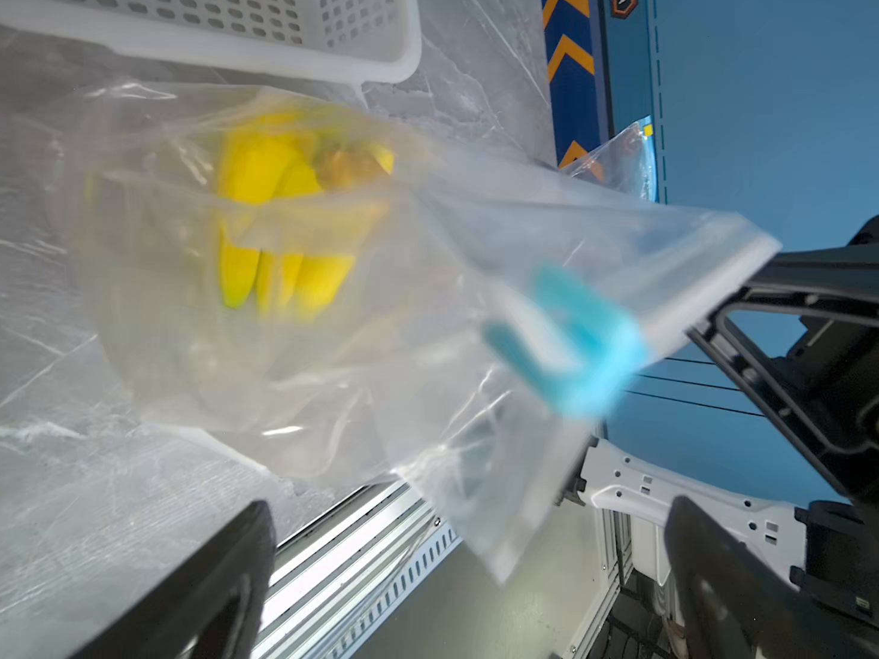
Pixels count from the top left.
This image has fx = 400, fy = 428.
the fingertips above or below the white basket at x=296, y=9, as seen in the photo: Below.
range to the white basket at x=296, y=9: 0.346 meters.
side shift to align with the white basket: Left by 0.152 meters.
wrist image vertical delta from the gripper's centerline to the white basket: Up by 0.136 meters.
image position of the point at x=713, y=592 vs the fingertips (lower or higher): Lower.
